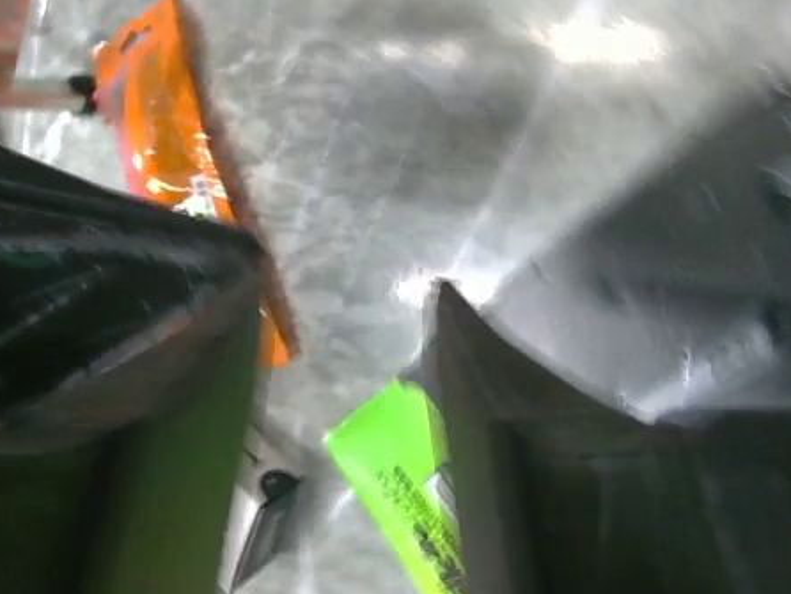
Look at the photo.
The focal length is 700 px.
> How far apart are the fingertips and the orange pack near (181, 167)? Tell me briefly.
I'd put it at 0.194 metres.
